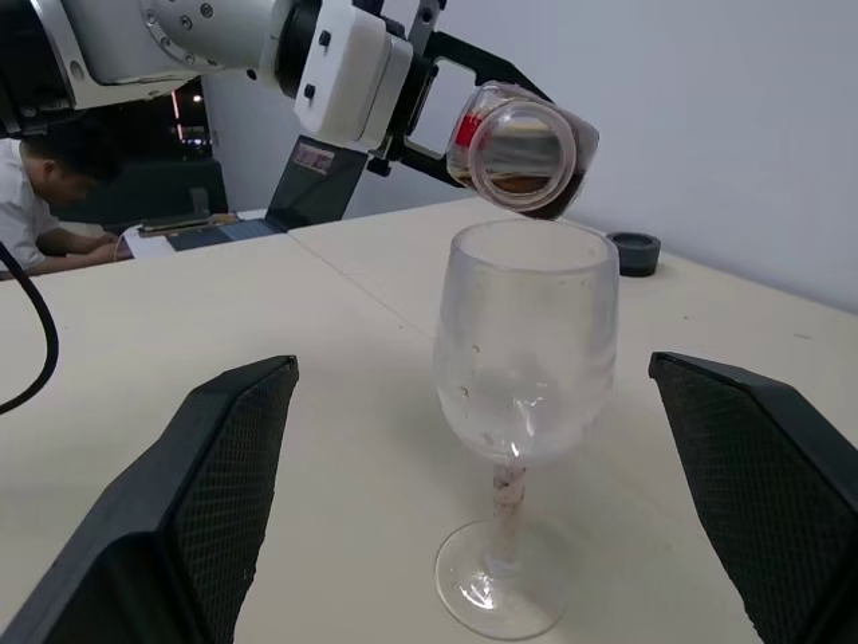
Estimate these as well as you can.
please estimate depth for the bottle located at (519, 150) I'd estimate 8.0 in.
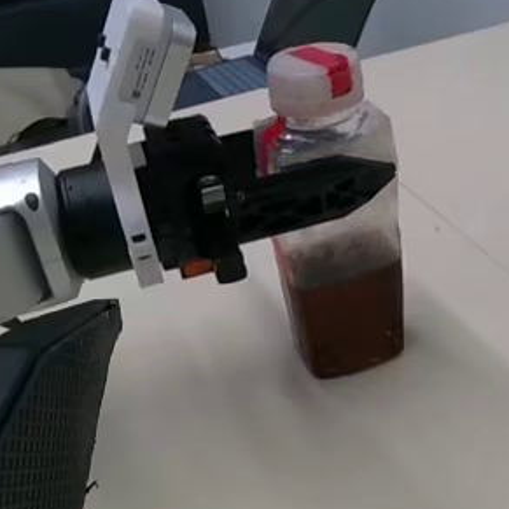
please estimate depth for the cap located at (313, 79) I'd estimate 10.9 in.
